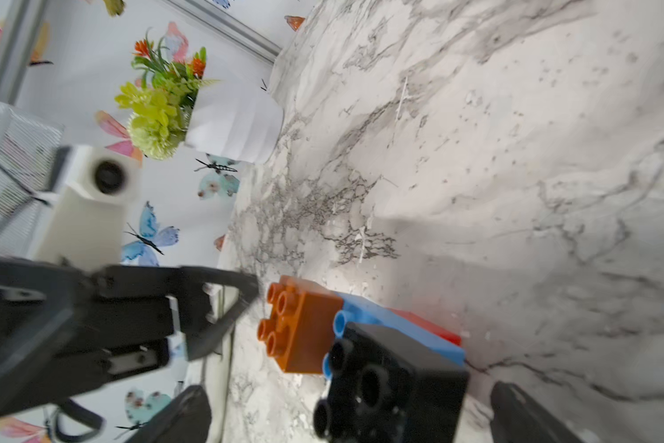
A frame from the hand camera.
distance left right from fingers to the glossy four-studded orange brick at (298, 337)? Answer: Left 1.8 centimeters
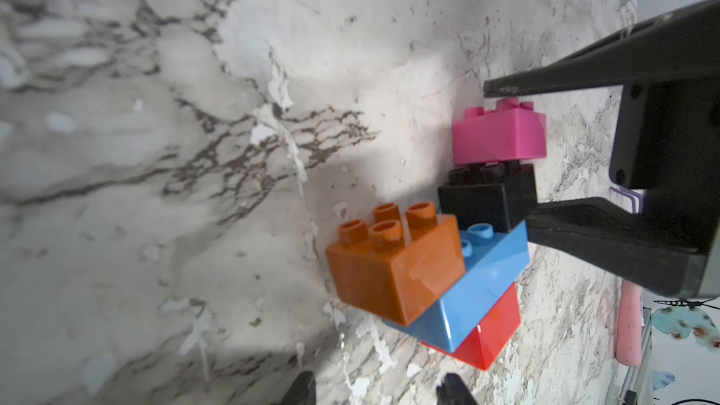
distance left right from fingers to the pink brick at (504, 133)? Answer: Right 5.2 centimeters
